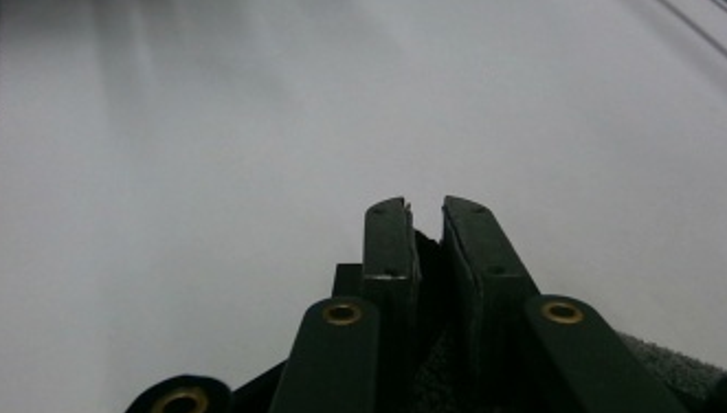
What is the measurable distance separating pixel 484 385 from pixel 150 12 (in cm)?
22.6

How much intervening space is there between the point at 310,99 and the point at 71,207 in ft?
0.310

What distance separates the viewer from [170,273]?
155mm

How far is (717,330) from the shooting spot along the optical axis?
0.427 ft

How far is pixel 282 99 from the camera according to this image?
0.626 ft

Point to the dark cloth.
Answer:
(433,381)

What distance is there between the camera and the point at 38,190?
0.177 metres

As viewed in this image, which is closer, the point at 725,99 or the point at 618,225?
the point at 618,225

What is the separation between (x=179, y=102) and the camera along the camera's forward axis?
195 millimetres

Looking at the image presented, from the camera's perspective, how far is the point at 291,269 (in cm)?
15.2

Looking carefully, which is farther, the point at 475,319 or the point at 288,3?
the point at 288,3

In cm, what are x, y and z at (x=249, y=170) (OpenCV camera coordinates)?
(-4.1, -1.3, 17.4)

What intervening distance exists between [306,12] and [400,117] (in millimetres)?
78

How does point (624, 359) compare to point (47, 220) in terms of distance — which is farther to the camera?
point (47, 220)

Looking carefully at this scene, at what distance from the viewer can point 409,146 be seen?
0.173 meters

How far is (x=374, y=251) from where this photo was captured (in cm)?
8.8

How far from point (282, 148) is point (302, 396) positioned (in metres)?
0.131

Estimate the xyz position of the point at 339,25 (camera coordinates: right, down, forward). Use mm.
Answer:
(-11, -81, 212)
